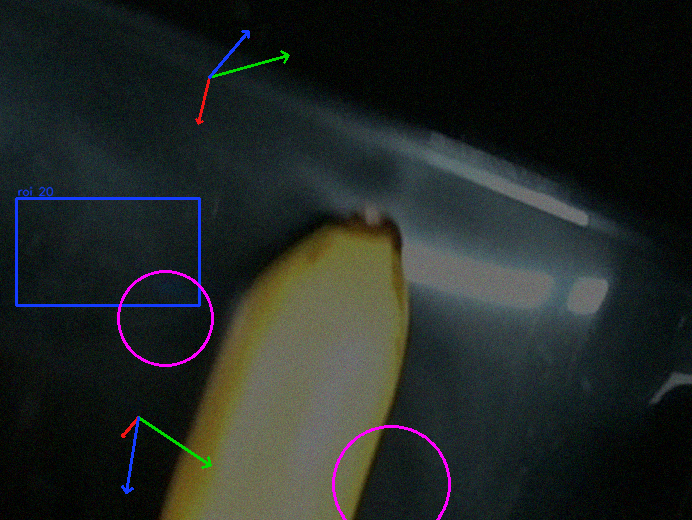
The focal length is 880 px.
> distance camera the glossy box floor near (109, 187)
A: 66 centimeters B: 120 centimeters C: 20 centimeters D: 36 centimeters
C: 20 centimeters
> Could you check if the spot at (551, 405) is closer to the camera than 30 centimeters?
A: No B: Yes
B: Yes
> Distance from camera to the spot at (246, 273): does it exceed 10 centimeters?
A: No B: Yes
B: Yes
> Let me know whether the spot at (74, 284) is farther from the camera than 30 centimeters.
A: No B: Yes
A: No
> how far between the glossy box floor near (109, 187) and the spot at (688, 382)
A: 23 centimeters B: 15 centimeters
B: 15 centimeters
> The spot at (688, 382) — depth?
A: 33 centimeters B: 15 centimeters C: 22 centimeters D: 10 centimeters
C: 22 centimeters
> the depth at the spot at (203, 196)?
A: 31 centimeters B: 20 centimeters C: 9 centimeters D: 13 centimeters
B: 20 centimeters
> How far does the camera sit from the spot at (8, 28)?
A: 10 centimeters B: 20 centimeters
B: 20 centimeters
